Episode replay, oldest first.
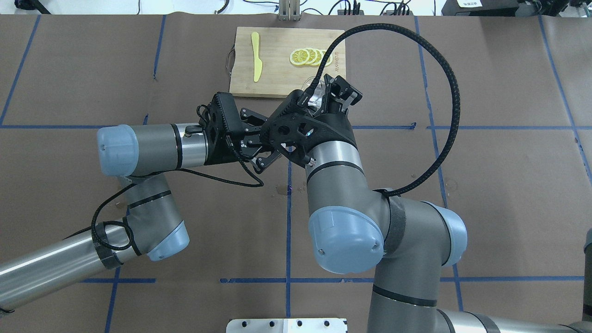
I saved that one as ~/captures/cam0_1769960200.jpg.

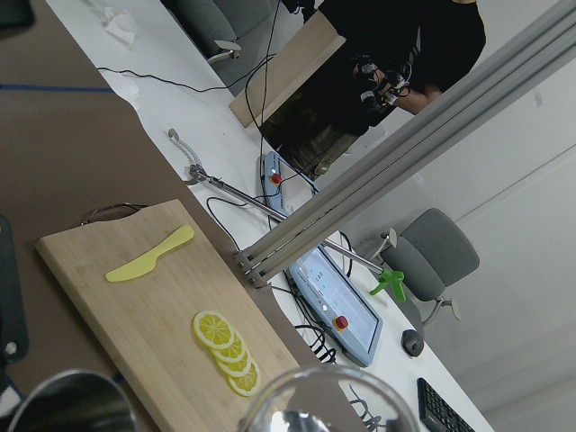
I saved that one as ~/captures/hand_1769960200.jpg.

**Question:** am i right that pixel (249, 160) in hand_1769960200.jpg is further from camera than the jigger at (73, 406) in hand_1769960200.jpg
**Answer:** yep

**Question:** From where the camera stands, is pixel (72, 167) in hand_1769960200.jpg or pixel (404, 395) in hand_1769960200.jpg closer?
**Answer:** pixel (72, 167) in hand_1769960200.jpg

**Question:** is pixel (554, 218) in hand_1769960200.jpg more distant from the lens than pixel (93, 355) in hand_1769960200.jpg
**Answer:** yep

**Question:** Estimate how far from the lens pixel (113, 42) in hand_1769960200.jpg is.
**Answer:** 1036 mm

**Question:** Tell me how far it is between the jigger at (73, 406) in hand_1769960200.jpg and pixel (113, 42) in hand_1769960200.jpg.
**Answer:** 1071 mm

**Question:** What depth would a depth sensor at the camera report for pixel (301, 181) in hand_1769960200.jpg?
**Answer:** 1315 mm

